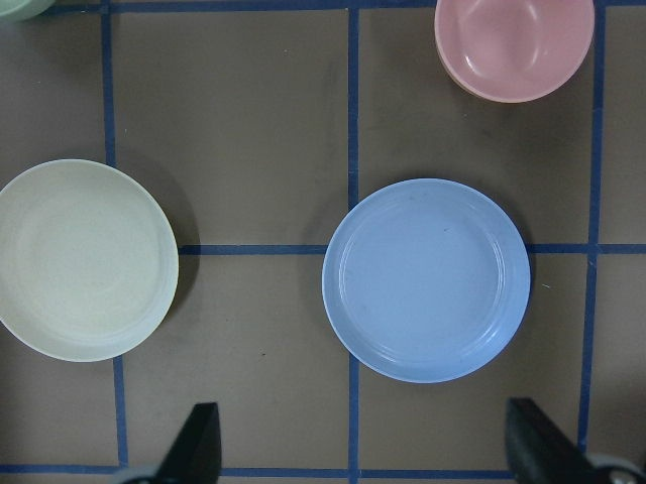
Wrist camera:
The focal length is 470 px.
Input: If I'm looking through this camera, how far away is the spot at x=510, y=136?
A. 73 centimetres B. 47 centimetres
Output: B
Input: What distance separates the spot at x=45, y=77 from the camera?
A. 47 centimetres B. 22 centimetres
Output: A
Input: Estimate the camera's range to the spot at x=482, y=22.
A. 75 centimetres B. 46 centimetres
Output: B
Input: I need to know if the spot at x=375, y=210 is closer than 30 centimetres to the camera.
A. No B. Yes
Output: A
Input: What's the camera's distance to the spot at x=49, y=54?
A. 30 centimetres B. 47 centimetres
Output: B
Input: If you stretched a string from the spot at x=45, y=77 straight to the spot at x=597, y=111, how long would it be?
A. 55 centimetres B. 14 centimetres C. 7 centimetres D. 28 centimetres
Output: A
